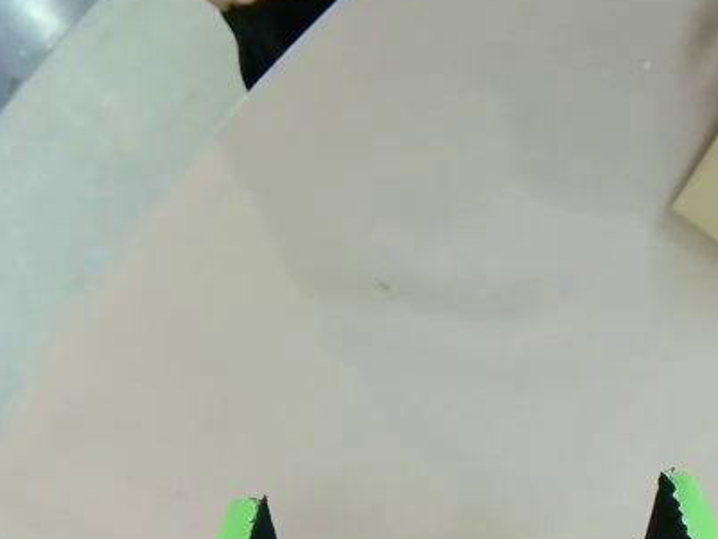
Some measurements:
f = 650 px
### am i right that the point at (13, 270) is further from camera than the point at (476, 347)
Yes.

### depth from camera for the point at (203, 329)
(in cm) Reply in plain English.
The z-distance from the camera to the point at (203, 329) is 44.2 cm.

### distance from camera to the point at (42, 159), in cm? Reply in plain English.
From the lens, the point at (42, 159) is about 159.0 cm away.

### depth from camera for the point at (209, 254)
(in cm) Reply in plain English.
The distance between the lens and the point at (209, 254) is 45.7 cm.

